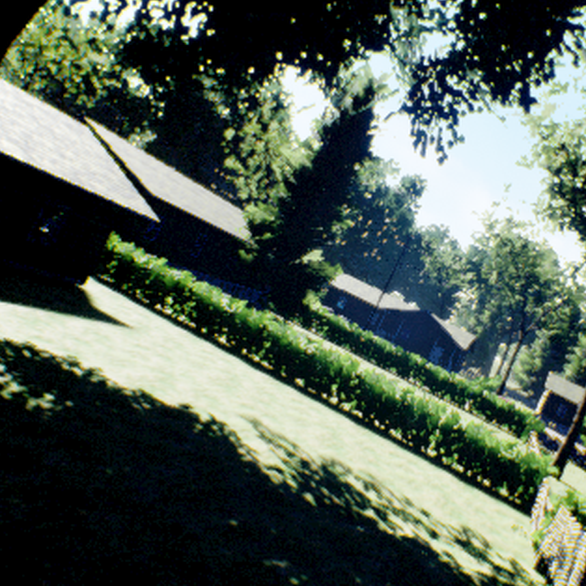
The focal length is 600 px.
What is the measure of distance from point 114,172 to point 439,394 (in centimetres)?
3267

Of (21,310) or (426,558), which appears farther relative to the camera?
(21,310)

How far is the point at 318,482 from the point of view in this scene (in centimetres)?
1434

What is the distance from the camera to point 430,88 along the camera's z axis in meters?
17.4

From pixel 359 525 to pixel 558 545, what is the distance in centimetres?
473

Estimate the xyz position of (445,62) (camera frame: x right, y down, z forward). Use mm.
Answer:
(4308, -6539, 16152)

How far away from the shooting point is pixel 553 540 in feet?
44.2

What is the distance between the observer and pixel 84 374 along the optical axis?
14.9 m

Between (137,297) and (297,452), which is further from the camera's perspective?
(137,297)

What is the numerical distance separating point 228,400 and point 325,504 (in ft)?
19.0

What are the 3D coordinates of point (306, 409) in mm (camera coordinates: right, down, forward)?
(631, 4053, 21420)

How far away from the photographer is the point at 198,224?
41.2 meters

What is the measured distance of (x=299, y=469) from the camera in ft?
48.2

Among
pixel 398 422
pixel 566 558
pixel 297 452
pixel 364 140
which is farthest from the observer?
pixel 364 140

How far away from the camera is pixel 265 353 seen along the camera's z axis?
1017 inches

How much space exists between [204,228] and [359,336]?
53.9 ft

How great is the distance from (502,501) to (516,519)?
1851 millimetres

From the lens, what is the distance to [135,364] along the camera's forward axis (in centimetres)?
1756

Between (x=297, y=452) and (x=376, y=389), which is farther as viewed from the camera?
(x=376, y=389)

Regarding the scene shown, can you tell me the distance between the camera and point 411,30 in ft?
71.5

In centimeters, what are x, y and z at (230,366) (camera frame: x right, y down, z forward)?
(-210, 265, 2286)

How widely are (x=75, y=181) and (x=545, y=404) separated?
2700 inches

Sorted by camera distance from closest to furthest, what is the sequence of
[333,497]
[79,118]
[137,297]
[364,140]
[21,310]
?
[333,497] → [21,310] → [137,297] → [79,118] → [364,140]
